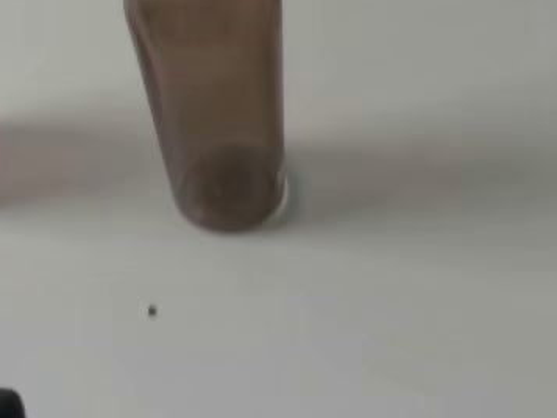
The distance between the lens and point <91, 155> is 519 mm.
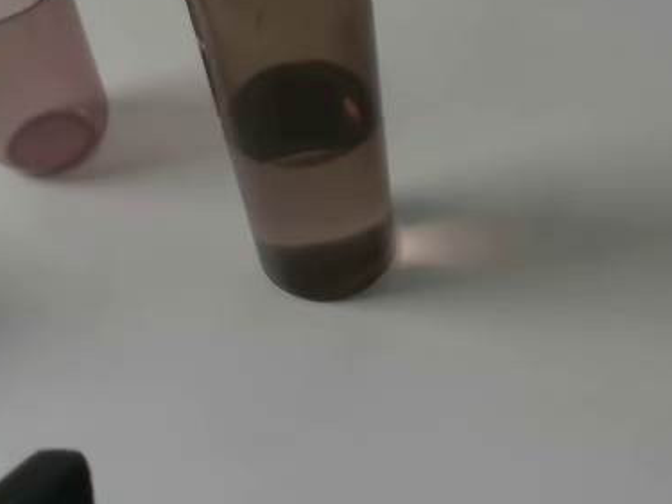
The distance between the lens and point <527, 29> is 542 mm.
